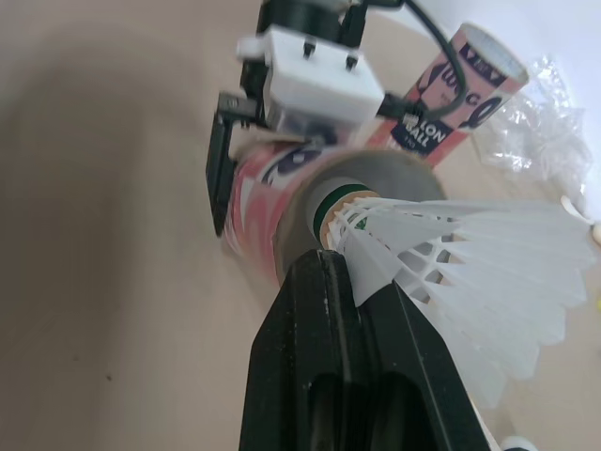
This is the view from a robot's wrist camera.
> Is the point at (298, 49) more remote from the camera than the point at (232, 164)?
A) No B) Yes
A)
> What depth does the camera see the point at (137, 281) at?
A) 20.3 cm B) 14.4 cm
A)
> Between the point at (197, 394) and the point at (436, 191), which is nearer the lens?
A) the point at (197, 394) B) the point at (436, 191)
B)
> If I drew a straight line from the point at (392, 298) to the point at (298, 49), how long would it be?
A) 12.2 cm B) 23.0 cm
A)
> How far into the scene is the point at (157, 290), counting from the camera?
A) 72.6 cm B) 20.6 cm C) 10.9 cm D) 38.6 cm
B)
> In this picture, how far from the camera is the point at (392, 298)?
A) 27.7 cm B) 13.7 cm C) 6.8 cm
C)
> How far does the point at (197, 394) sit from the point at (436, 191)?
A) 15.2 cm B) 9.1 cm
A)
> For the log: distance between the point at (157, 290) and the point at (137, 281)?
1.2 cm.
